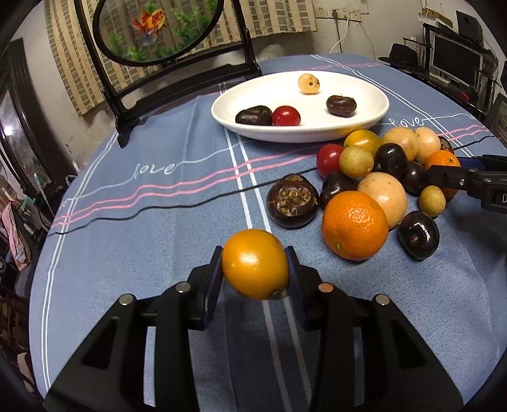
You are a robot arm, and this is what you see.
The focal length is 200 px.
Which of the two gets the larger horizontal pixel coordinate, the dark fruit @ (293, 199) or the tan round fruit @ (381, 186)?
The tan round fruit
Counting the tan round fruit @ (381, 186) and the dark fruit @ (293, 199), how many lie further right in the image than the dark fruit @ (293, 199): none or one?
One
